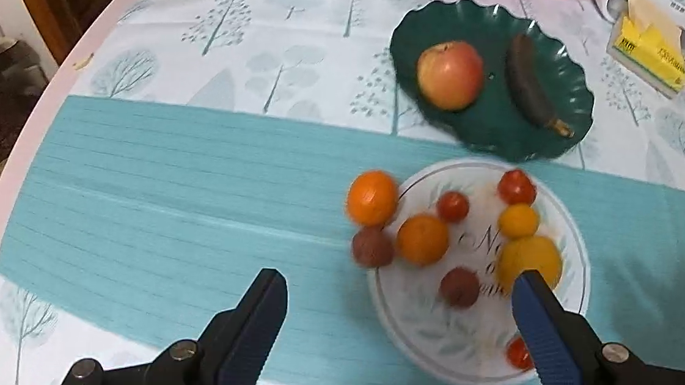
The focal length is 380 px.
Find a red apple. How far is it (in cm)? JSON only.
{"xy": [451, 75], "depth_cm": 33.0}
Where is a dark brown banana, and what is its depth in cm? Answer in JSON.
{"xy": [529, 92], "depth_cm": 36.3}
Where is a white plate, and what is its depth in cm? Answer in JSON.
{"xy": [440, 346], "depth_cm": 26.6}
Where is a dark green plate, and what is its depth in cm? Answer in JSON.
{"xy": [575, 83], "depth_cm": 41.1}
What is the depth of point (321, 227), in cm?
29.9
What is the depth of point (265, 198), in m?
0.303
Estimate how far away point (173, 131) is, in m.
0.320
